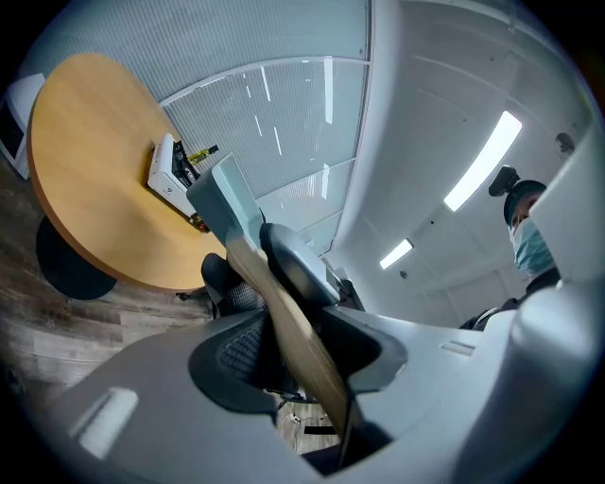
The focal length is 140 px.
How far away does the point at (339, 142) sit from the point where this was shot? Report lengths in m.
1.325
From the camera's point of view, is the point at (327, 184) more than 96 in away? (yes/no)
no
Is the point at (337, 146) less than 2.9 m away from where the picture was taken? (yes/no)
yes
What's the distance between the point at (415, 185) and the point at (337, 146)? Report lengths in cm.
172.6
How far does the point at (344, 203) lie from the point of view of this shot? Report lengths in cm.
240.6
